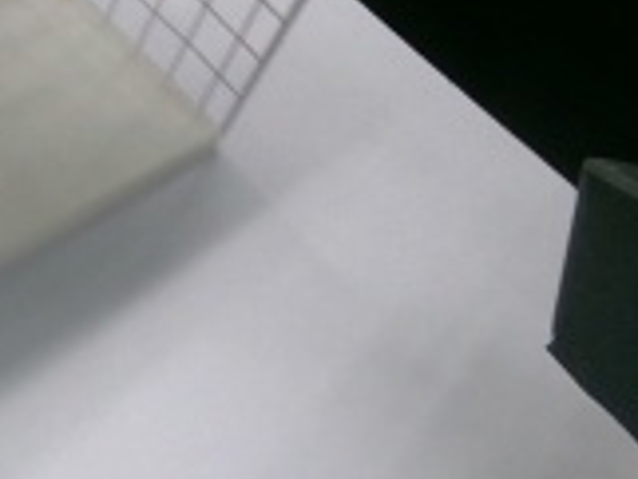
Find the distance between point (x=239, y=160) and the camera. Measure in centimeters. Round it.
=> 47
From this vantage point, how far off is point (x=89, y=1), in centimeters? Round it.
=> 48
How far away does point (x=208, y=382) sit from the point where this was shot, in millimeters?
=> 373
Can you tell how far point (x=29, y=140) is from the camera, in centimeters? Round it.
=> 39
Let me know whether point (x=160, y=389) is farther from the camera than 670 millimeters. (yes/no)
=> no
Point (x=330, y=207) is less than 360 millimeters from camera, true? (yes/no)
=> no
